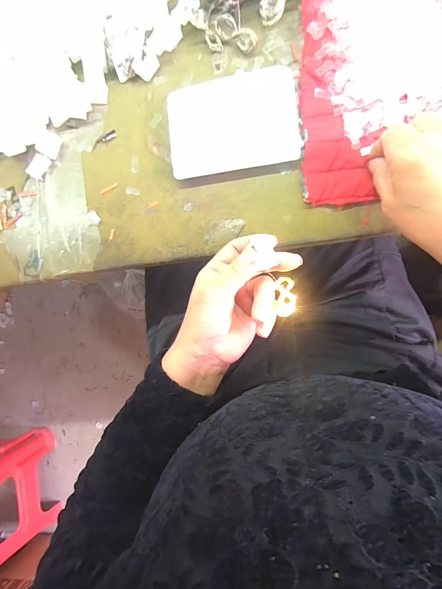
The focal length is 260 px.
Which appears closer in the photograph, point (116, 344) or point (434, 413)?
point (434, 413)

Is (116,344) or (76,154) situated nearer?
(76,154)

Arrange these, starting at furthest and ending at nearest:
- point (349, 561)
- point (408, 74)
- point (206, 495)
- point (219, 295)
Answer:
point (408, 74) → point (219, 295) → point (206, 495) → point (349, 561)

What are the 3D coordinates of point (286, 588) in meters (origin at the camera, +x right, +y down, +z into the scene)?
(0.028, 0.125, 0.113)

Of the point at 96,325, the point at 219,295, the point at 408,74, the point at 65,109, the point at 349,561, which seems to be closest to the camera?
the point at 349,561

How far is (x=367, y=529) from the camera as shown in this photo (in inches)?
4.67

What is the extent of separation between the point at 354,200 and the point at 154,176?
0.694 ft

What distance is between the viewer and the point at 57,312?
115.6cm

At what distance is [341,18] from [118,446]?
47.0 centimetres

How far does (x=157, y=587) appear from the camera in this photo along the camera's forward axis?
4.97 inches

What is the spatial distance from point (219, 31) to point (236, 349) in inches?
13.06

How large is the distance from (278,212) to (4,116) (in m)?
0.34

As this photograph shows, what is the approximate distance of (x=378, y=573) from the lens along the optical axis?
0.11m

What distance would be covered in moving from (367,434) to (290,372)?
177 millimetres

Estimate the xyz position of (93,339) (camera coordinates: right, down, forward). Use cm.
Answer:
(-53.7, 18.8, 111.6)

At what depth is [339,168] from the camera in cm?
26.0

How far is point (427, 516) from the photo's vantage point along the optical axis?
11.5cm

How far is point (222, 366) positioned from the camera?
0.25 metres

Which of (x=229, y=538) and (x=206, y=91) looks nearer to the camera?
(x=229, y=538)

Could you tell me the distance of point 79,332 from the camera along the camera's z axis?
115.1 cm

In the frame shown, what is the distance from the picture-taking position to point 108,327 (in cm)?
109.0

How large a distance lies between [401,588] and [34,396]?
4.512ft

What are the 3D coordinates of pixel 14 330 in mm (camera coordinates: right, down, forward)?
(-884, 152, 1134)
